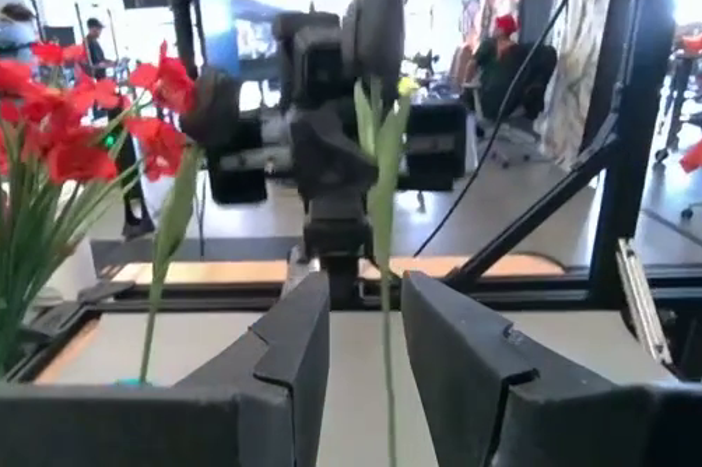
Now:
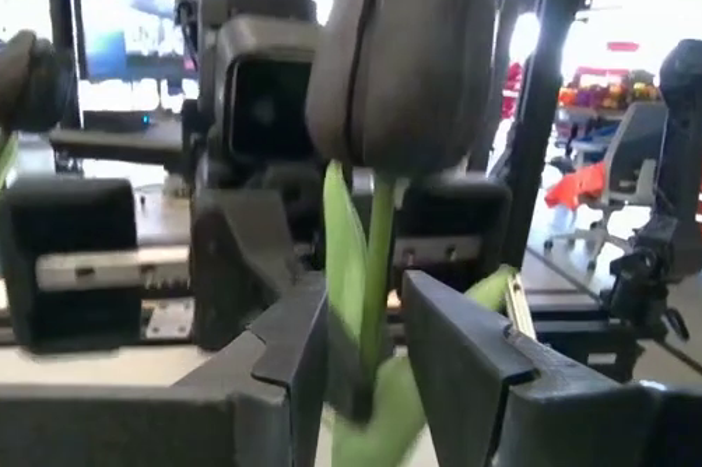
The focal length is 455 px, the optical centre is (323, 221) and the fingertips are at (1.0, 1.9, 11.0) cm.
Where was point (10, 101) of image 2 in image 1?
[204, 122]
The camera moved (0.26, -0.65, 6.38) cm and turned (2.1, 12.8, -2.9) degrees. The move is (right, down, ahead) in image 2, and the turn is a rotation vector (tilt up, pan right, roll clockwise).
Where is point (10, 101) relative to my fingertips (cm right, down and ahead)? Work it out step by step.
Same point in image 1: (204, 122)
Lens distortion: small
Corrected for the turn = (204, 122) rotated by (-2.1, -12.8, 2.9) degrees = (94, 122)
Shift in x = 94 - 10 = 84 px
Pixels from centre = 94 - 323 = -229 px
Depth = (focal length * move right - pixels from centre * move ahead) / shift = (455 * 0.26 - (-229) * 6.38) / 84 = (118.3 - (-1461.02)) / 84 = 1579.32 / 84 = 18.8 cm
Right of the camera ≈ -13.1 cm
Down from the camera ≈ -5.0 cm
From the fingertips = (right, down, depth) - fingertips = (-13.1, -5.0, 18.8) - (1.0, 1.9, 11.0) = (-14.1, -6.9, 7.8) cm
Would closing now pinch that exact spot? no
